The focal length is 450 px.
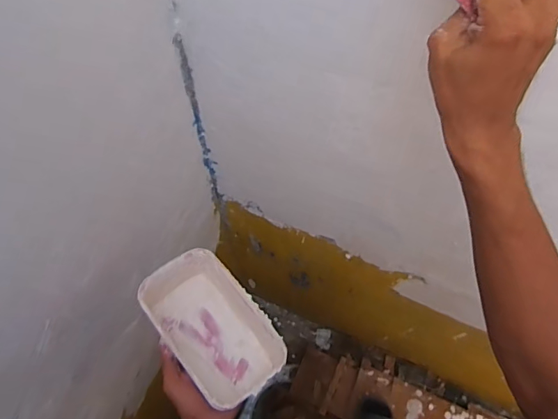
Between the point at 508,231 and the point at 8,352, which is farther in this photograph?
the point at 8,352

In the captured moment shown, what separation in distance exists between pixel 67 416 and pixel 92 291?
0.750 ft

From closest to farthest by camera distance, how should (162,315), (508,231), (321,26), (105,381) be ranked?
(508,231) → (321,26) → (162,315) → (105,381)

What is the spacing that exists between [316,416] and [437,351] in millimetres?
439

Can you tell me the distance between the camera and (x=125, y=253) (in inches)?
26.46

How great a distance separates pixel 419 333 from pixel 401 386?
0.183 meters

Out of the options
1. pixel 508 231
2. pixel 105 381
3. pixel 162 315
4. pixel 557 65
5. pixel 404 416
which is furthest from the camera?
pixel 404 416

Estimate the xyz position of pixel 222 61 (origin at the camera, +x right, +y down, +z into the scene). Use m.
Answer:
(-0.076, -0.198, 0.601)

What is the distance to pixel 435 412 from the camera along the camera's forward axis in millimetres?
1463

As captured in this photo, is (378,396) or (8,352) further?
(378,396)

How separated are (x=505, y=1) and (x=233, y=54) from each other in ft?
1.244

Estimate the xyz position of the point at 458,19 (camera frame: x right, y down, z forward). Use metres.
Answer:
(0.119, -0.126, 0.302)

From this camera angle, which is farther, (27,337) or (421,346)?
(421,346)

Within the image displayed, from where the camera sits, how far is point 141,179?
0.637m

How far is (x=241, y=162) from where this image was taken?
0.845m

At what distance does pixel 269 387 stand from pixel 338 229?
800 mm

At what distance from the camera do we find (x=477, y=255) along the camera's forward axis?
0.369 meters

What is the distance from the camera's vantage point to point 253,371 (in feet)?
1.926

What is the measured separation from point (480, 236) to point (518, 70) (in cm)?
13.0

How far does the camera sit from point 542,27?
10.56 inches

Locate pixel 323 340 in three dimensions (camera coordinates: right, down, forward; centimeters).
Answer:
(15.2, 45.0, 154.2)

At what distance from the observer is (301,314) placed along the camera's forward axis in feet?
5.233

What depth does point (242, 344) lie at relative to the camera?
1.969 ft
